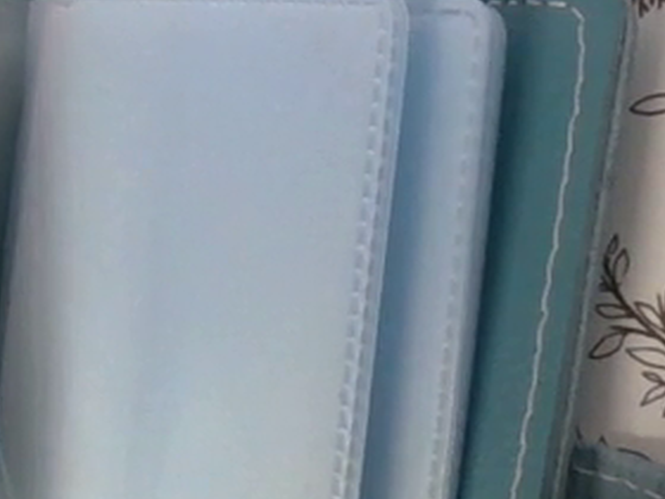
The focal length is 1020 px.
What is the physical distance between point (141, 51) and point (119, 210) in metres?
0.017

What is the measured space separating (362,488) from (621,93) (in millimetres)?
43

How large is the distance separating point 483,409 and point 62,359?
51 mm

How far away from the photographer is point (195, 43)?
4.21 inches

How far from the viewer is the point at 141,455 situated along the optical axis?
11.1 cm

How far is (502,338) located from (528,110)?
0.068 ft

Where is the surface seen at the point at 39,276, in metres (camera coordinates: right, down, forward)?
(-0.032, 0.003, 0.121)

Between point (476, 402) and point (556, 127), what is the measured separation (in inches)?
1.02

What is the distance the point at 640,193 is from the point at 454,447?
29mm

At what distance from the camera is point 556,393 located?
89mm

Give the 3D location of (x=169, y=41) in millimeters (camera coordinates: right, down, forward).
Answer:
(-16, -21, 109)

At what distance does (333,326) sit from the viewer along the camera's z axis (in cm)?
9.6

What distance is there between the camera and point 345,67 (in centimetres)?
9.6

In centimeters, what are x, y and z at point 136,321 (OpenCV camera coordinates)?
(-2.0, 0.8, 11.1)

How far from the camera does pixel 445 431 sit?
0.092 m

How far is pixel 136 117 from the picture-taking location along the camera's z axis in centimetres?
11.1

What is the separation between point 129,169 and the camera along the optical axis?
112 millimetres

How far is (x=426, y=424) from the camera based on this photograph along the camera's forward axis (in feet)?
0.304
